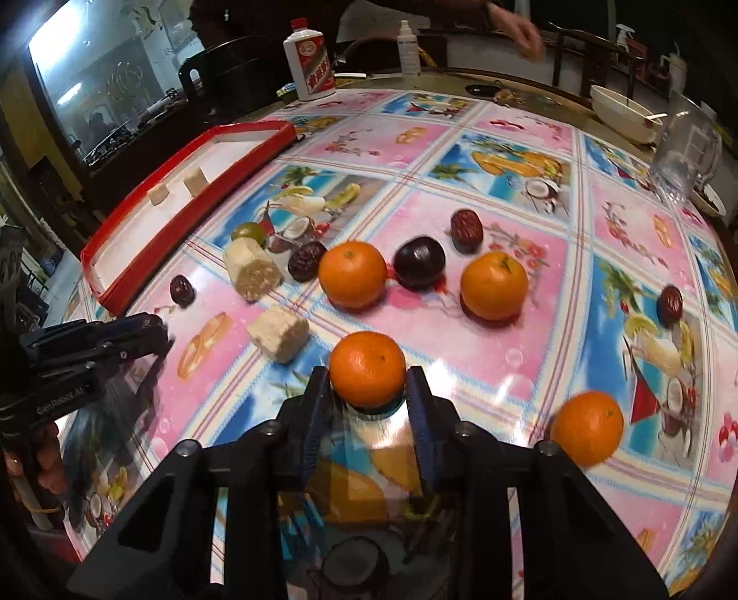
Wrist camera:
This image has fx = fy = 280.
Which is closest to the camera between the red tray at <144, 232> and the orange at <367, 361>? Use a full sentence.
In this photo, of the red tray at <144, 232> and the orange at <367, 361>, the one closer to the camera is the orange.
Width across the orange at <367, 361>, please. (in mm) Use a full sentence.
In reality, the orange at <367, 361> is 32 mm wide.
